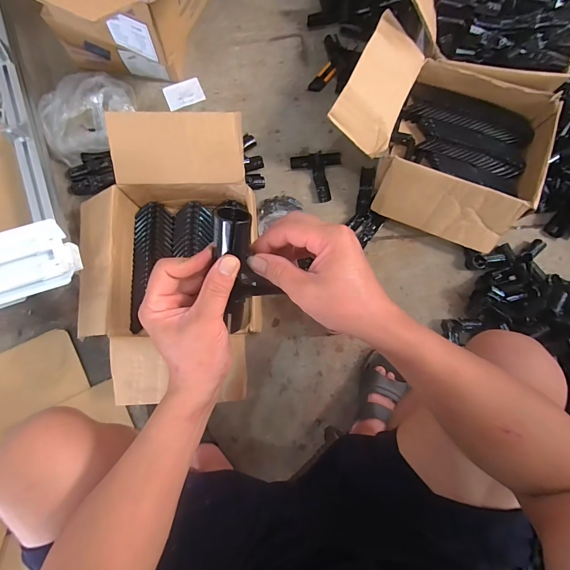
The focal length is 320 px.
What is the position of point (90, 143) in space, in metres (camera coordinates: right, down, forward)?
(-0.457, -0.333, 0.759)

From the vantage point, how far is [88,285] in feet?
2.213

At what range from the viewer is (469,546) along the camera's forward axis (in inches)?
14.60

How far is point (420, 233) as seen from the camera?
794 mm

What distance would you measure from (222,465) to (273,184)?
652mm

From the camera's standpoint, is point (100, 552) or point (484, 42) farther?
point (484, 42)

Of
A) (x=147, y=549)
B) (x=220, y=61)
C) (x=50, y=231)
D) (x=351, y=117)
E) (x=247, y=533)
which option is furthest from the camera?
(x=220, y=61)

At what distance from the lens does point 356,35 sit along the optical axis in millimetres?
902

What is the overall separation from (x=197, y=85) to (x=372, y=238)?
2.028ft

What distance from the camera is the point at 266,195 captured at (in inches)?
31.80

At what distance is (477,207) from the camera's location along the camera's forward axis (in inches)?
28.51

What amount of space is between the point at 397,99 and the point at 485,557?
0.801m

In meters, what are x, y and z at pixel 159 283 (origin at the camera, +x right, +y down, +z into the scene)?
(-0.112, -0.001, 0.285)

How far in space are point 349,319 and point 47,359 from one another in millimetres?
769

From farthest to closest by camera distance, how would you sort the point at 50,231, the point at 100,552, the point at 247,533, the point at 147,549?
the point at 50,231, the point at 247,533, the point at 147,549, the point at 100,552

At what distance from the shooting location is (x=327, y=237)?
0.888 feet

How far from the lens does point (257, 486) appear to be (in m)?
0.479

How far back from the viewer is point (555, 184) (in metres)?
0.830

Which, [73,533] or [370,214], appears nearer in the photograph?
[73,533]

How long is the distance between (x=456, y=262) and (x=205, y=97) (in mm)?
775

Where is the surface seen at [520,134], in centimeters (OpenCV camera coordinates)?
(58.6, -37.3, 81.7)

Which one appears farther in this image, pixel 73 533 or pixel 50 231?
pixel 50 231

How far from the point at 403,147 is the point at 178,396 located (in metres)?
0.770
